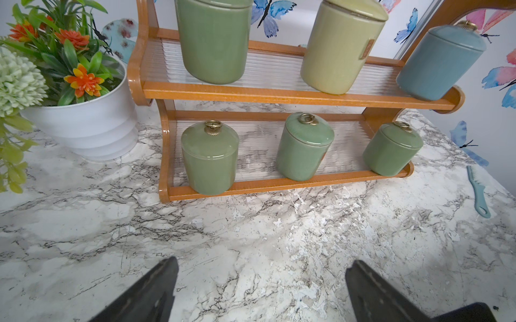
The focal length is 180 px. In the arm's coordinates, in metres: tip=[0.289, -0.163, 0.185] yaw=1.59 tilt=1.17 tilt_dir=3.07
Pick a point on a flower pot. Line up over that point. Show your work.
Flower pot: pixel (94, 126)
Spot straight below the gripper: (234, 299)
Offset right in the image ≈ -0.203 m
Offset up in the image ≈ 0.164 m
Image right, in the arm's axes = (cos(yaw), sin(yaw)) = (cos(1.59), sin(1.59)) = (-0.019, 1.000)
Image up, in the arm's axes = (-sin(yaw), cos(yaw)) = (-1.000, -0.019)
Move = offset right * image right + offset up * image up = -0.203 * (-0.019, 1.000) + 0.164 * (-1.000, -0.019) = (-0.160, -0.206) m
Target = tip + move = (0.289, -0.163) + (-0.160, -0.206) = (0.129, -0.369) m
Distance to move = sqrt((-0.160)^2 + (-0.206)^2) = 0.261 m
Lined up to begin with (within 0.02 m)? 0.261 >= 0.02, so no
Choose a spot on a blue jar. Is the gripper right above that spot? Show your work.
Blue jar: pixel (450, 48)
Spot straight below the gripper: (234, 299)
Offset right in the image ≈ 0.251 m
Offset up in the image ≈ 0.244 m
Image right, in the arm's axes = (cos(yaw), sin(yaw)) = (cos(1.59), sin(1.59)) = (-0.019, 1.000)
Image up, in the arm's axes = (-sin(yaw), cos(yaw)) = (-1.000, -0.019)
Move = offset right * image right + offset up * image up = 0.251 * (-0.019, 1.000) + 0.244 * (-1.000, -0.019) = (-0.249, 0.246) m
Target = tip + move = (0.289, -0.163) + (-0.249, 0.246) = (0.040, 0.083) m
Distance to move = sqrt((-0.249)^2 + 0.246^2) = 0.350 m
Lined up (within 0.02 m)? 0.350 >= 0.02, so no
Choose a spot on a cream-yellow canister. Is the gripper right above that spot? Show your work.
Cream-yellow canister: pixel (350, 21)
Spot straight below the gripper: (234, 299)
Offset right in the image ≈ 0.085 m
Offset up in the image ≈ 0.206 m
Image right, in the arm's axes = (cos(yaw), sin(yaw)) = (cos(1.59), sin(1.59)) = (-0.019, 1.000)
Image up, in the arm's axes = (-sin(yaw), cos(yaw)) = (-1.000, -0.019)
Move = offset right * image right + offset up * image up = 0.085 * (-0.019, 1.000) + 0.206 * (-1.000, -0.019) = (-0.208, 0.081) m
Target = tip + move = (0.289, -0.163) + (-0.208, 0.081) = (0.081, -0.082) m
Distance to move = sqrt((-0.208)^2 + 0.081^2) = 0.223 m
Lined up (within 0.02 m)? 0.223 >= 0.02, so no
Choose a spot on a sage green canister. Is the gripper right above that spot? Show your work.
Sage green canister: pixel (309, 135)
Spot straight below the gripper: (234, 299)
Offset right in the image ≈ 0.085 m
Offset up in the image ≈ 0.176 m
Image right, in the arm's axes = (cos(yaw), sin(yaw)) = (cos(1.59), sin(1.59)) = (-0.019, 1.000)
Image up, in the arm's axes = (-sin(yaw), cos(yaw)) = (-1.000, -0.019)
Move = offset right * image right + offset up * image up = 0.085 * (-0.019, 1.000) + 0.176 * (-1.000, -0.019) = (-0.178, 0.082) m
Target = tip + move = (0.289, -0.163) + (-0.178, 0.082) = (0.111, -0.081) m
Distance to move = sqrt((-0.178)^2 + 0.082^2) = 0.196 m
Lined up (within 0.02 m)? 0.196 >= 0.02, so no
